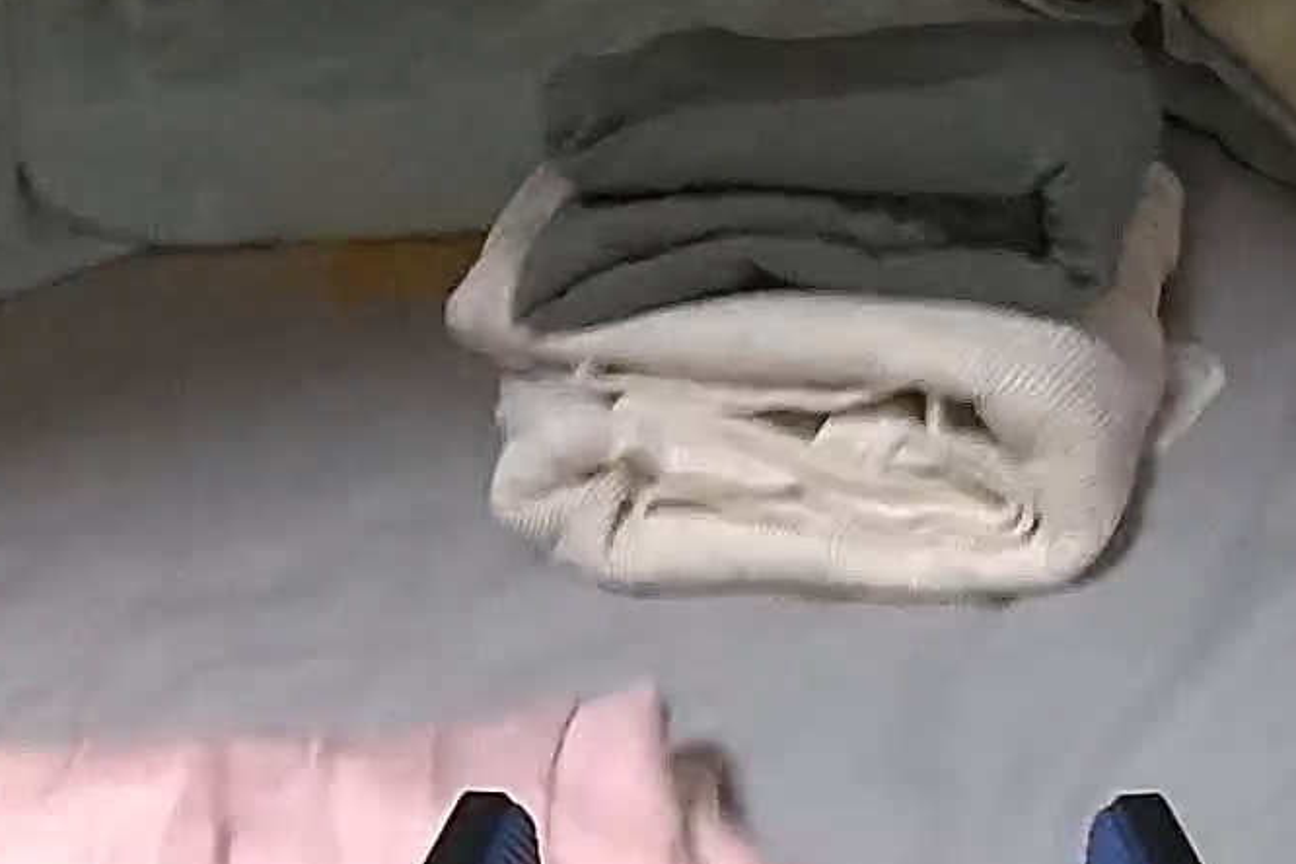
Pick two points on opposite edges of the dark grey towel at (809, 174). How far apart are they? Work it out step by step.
Physical size ≈ 13.2 cm
Edge pixels: (569, 182), (1150, 164)
Size in the image = sqrt((1150 - 569)^2 + (182 - 164)^2) = 581 px
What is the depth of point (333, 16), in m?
0.486
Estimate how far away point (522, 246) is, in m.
0.308
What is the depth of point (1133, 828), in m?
0.107
